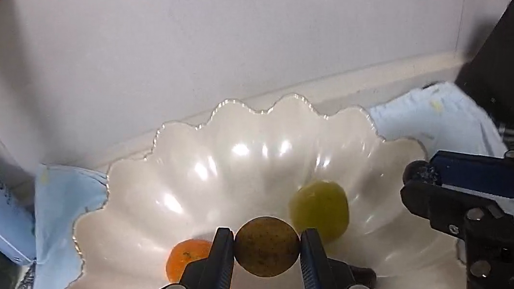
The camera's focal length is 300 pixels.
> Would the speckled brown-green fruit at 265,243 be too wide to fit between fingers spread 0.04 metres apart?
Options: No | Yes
No
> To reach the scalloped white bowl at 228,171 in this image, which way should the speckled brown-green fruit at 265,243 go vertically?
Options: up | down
up
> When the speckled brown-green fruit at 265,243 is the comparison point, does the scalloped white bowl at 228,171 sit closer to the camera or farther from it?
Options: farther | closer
farther
